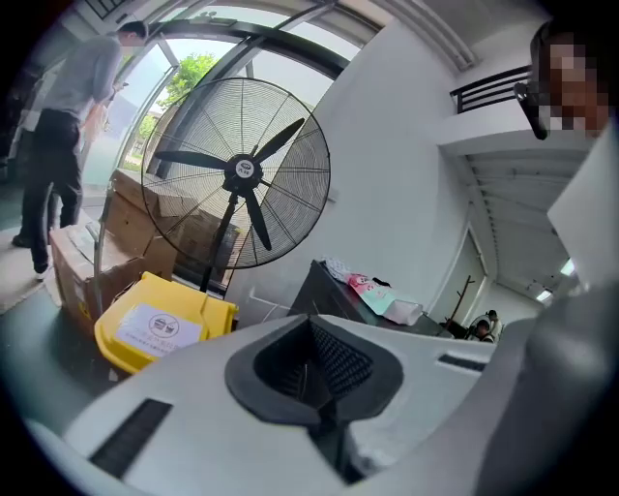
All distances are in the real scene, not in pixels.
point-to-point distance point [186, 309]–point [316, 265] ... 52.0 centimeters
nearer of point [307, 143] and point [426, 250] ... point [307, 143]
range offset point [358, 245] behind point [340, 283] ... 55.0 centimeters
point [248, 142] distance to camera ... 46.7 centimeters
farther item, point [186, 309] vs point [316, 265] ... point [316, 265]
dist point [248, 142] to point [307, 143] ... 24.7 centimeters
